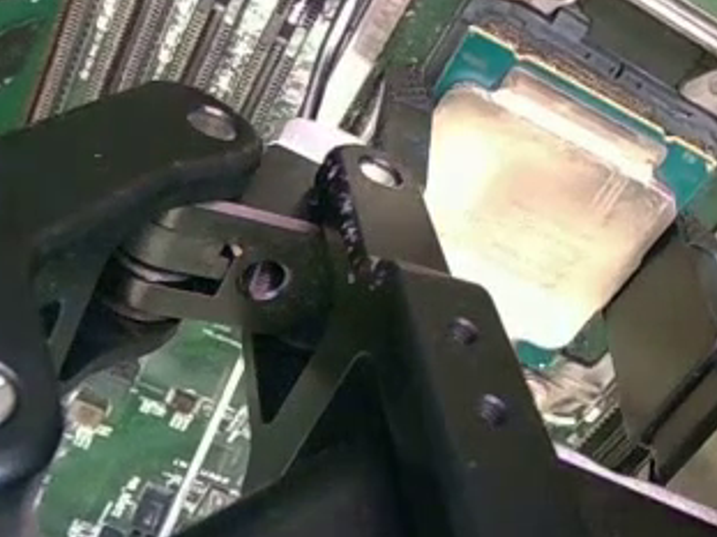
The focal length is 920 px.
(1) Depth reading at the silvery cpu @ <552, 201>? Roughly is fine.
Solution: 14 cm
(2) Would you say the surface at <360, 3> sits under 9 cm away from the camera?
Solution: no
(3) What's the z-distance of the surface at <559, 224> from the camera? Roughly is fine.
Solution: 14 cm
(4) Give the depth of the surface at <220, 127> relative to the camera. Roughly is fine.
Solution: 11 cm
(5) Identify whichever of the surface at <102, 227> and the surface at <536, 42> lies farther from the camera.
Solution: the surface at <536, 42>
